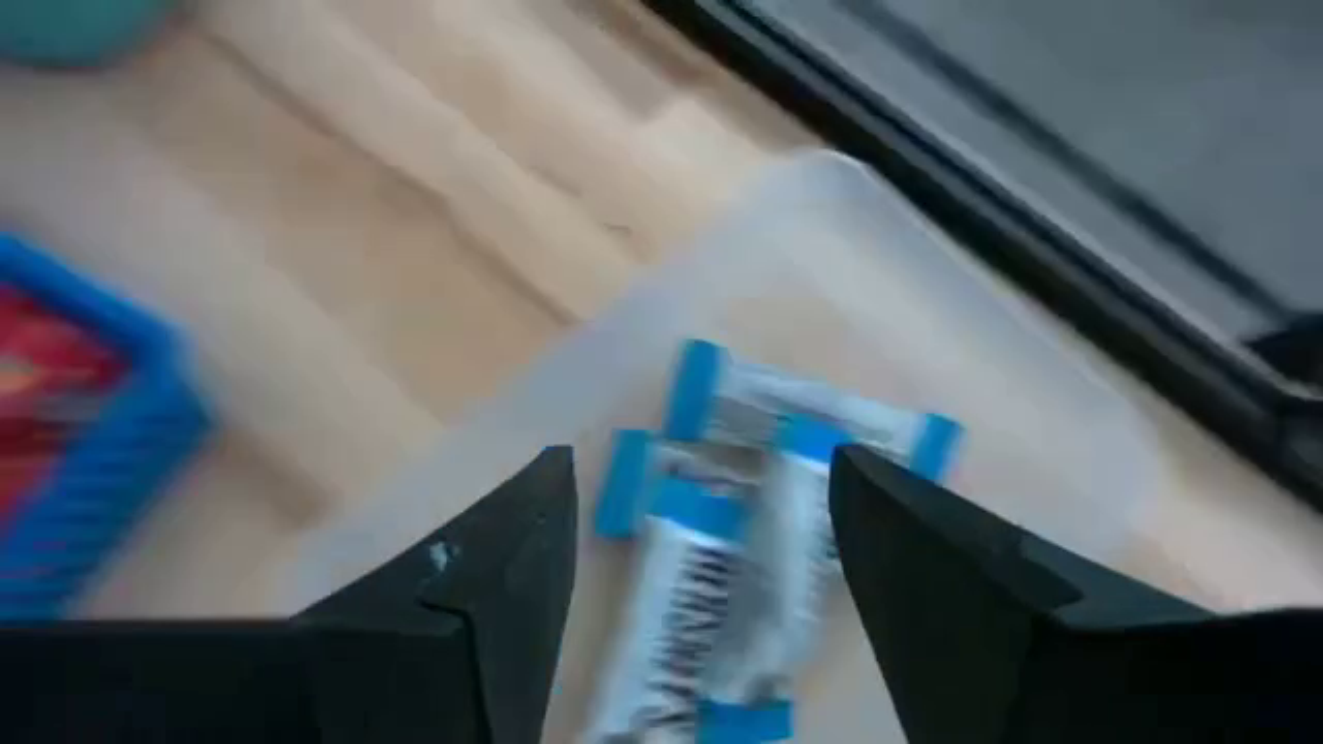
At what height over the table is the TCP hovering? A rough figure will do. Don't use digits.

four inches

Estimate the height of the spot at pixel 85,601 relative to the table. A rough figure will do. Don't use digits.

zero inches

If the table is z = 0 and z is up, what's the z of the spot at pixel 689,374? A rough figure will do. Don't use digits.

one inch

